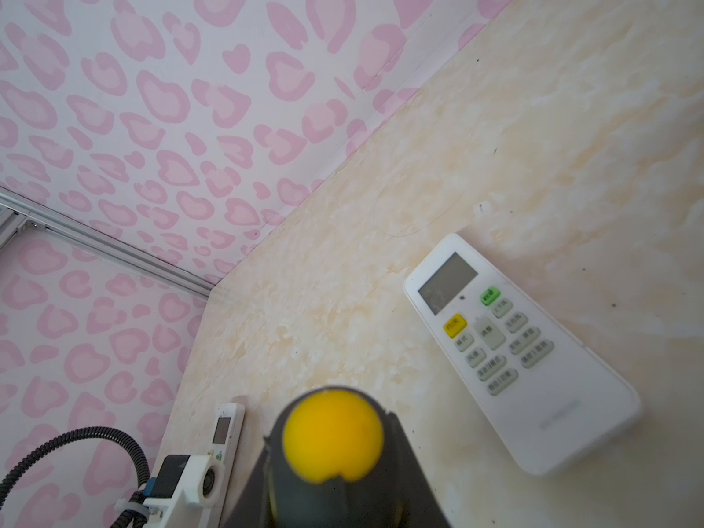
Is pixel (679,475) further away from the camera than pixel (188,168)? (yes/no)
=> No.
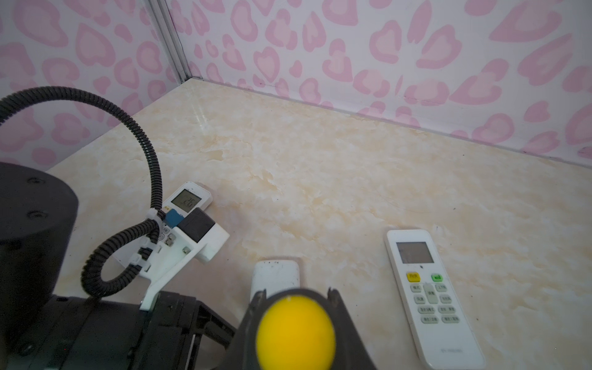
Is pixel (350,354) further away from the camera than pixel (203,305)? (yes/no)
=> No.
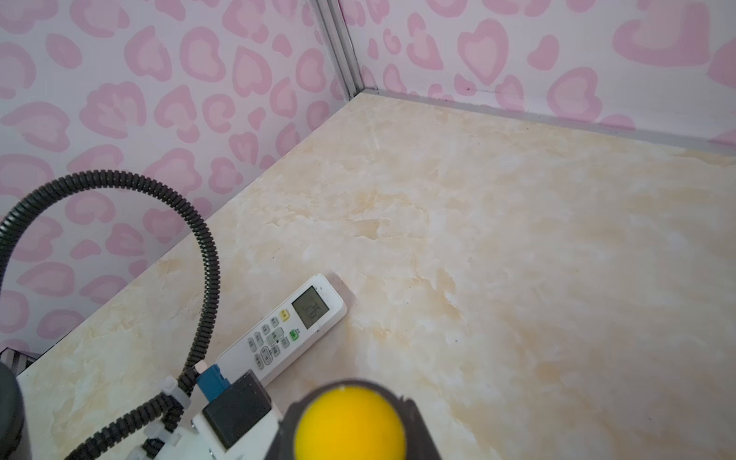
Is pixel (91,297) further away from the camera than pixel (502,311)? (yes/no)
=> Yes.
